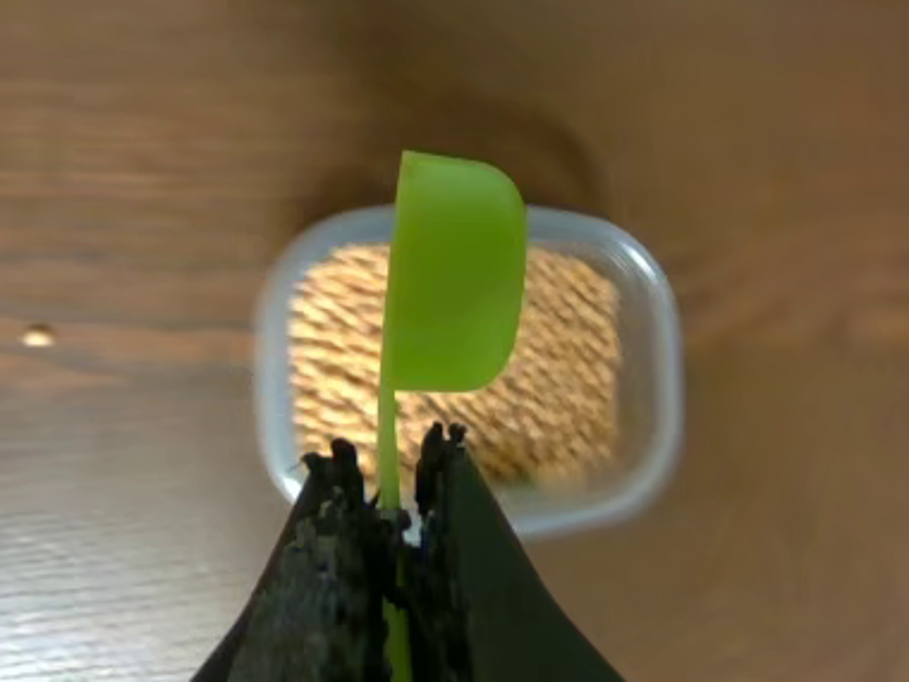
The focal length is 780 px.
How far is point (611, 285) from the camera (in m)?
0.324
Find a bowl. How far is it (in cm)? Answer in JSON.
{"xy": [548, 510], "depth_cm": 29.0}
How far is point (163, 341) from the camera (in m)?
0.332
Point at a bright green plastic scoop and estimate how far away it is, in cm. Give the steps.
Position in the image: (458, 240)
Edge pixels: (383, 329), (512, 341)
Apparent span = √((512 − 383)² + (341 − 329)²) = 130 px
Physical span ≈ 2.1 cm
Distance = focal length × physical span ÷ apparent span = 780 × 2.1 ÷ 130 = 12.6 cm
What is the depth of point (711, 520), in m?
0.383
